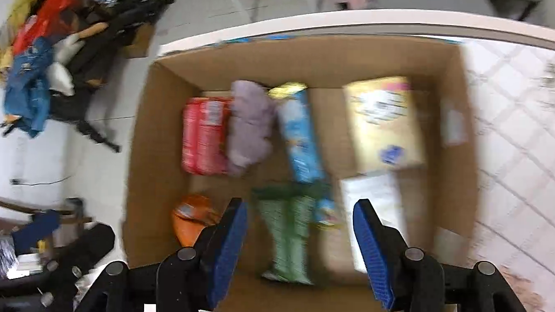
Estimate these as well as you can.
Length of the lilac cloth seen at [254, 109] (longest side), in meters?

Probably 0.096 meters.

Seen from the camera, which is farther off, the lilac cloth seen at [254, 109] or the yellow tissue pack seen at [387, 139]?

It would be the lilac cloth.

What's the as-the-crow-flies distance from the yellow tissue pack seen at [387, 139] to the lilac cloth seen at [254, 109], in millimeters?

Estimated: 144 millimeters.

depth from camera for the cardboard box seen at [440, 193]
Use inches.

Depth: 9.6 inches.

